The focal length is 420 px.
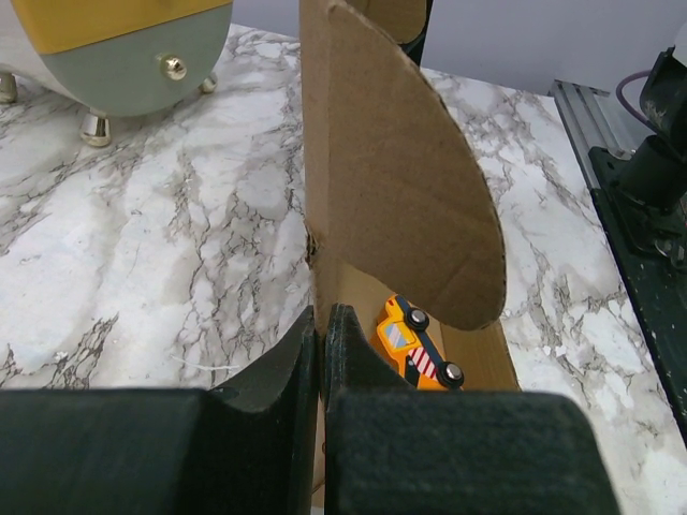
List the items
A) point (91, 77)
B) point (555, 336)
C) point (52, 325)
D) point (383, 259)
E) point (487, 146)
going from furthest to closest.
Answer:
point (487, 146) > point (91, 77) > point (555, 336) > point (52, 325) > point (383, 259)

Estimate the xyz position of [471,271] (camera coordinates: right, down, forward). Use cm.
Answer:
(3.1, 0.2, 10.5)

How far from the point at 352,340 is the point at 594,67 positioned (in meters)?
0.745

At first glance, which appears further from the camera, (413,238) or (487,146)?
(487,146)

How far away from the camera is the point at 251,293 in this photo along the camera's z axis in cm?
29.9

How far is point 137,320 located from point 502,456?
0.282 m

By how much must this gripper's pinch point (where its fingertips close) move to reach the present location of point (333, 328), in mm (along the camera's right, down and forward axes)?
(3, 0, -33)

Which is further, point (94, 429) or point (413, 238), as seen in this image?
point (413, 238)

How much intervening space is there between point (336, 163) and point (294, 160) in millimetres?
333

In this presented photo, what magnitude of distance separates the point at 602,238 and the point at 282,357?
0.415 meters

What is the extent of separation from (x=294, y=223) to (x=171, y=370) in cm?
15.7

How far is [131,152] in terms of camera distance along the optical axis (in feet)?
1.280

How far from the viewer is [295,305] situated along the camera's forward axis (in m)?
0.298

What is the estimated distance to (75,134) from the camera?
396mm

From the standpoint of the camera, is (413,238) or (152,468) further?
(413,238)

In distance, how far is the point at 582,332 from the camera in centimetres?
32.2

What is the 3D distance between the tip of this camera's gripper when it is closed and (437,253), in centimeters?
5.7

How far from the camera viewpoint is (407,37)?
0.242m

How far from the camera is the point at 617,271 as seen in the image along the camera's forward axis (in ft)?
1.241

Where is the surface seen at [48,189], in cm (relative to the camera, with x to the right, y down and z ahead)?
(-24.4, -6.0, 34.0)

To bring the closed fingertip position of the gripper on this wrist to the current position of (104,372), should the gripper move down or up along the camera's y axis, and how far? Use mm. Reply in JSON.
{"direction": "down", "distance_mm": 45}

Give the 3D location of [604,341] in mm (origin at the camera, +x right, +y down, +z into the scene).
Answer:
(197, 60, 319)

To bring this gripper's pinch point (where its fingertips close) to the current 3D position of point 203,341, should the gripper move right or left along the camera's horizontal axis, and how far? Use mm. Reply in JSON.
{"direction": "left", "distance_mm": 84}

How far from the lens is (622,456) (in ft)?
0.842

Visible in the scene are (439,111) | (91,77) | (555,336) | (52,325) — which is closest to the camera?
(439,111)

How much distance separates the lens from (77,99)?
337 mm

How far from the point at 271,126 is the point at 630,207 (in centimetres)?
39.6
